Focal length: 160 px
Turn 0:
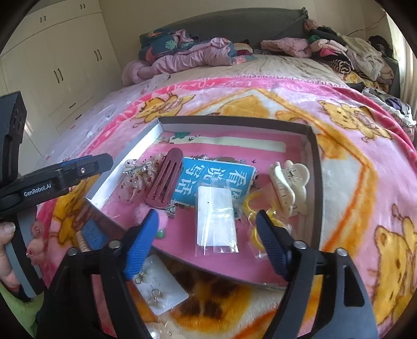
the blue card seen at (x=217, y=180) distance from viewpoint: 0.22 m.
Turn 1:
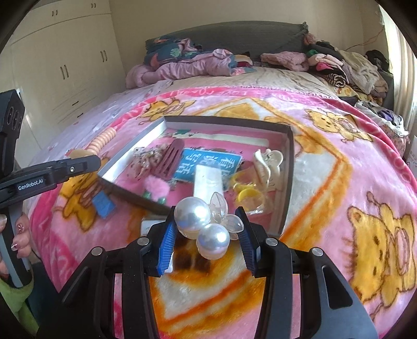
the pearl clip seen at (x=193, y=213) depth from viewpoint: 0.09 m.
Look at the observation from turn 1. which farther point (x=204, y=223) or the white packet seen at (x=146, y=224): The white packet seen at (x=146, y=224).
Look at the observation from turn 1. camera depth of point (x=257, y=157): 0.21 m.
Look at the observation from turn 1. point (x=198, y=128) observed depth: 0.37 m.
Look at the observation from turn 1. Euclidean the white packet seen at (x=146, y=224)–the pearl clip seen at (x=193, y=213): 0.12 m.
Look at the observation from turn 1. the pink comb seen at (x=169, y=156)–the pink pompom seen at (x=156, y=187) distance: 0.08 m.
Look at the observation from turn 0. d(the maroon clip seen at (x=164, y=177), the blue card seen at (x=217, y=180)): 0.07 m.
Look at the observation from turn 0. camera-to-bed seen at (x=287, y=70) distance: 0.64 m.
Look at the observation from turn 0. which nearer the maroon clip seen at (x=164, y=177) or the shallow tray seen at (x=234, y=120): The maroon clip.
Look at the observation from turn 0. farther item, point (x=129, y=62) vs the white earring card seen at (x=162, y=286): Point (x=129, y=62).
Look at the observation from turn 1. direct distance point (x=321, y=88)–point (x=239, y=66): 0.91 m.
